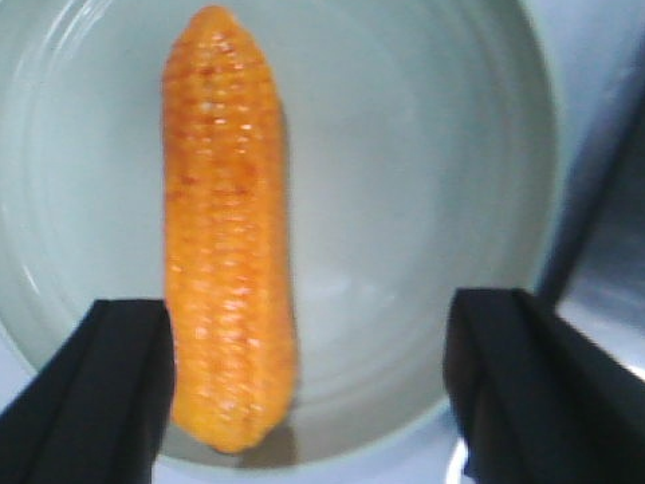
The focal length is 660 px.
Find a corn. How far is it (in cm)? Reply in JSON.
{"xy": [224, 144], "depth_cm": 19.4}
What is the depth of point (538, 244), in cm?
18.3
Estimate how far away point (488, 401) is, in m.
0.094
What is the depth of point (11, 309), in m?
0.232
